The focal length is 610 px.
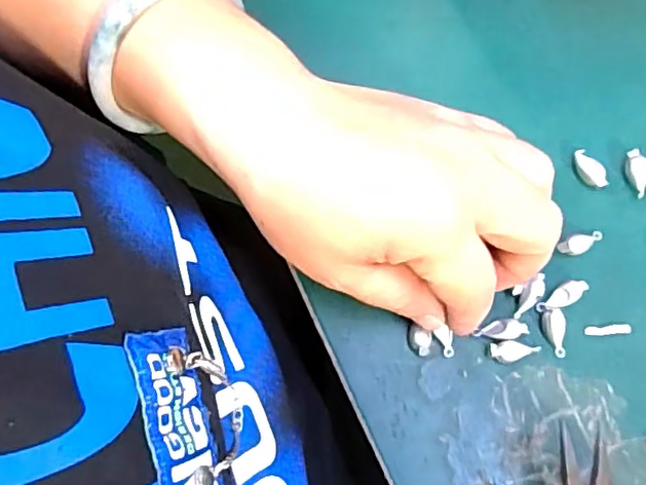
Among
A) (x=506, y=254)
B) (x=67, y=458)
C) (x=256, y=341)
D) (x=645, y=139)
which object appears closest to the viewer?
(x=67, y=458)

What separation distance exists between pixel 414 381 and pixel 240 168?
11.8 centimetres

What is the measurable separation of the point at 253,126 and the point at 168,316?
2.62 inches

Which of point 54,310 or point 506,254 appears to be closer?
point 54,310

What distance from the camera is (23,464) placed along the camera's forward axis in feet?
0.43

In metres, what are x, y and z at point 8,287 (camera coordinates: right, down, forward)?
(-0.073, 0.010, 0.138)

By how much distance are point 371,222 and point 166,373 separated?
0.250 feet

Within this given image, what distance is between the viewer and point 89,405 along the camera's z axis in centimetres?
14.3

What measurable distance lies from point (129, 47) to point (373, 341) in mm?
148

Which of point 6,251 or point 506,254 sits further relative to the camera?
point 506,254

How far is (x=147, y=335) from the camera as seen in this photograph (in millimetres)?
164

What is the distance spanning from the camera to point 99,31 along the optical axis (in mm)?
206

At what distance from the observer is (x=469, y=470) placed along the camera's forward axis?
0.801ft

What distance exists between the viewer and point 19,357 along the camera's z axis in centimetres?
13.5

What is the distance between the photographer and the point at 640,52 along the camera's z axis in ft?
0.95

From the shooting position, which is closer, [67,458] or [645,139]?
[67,458]

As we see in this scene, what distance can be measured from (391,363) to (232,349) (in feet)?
0.22

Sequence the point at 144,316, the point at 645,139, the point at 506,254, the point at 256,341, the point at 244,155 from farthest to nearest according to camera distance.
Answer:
the point at 645,139 > the point at 256,341 > the point at 506,254 > the point at 244,155 > the point at 144,316

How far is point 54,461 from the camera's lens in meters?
0.14

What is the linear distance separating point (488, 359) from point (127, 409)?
6.20 inches

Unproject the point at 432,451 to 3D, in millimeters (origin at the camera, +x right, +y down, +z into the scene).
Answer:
(44, 84, 247)

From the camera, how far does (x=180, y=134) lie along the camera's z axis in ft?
0.69

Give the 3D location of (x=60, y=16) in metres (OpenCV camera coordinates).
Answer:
(-0.094, -0.081, 0.216)
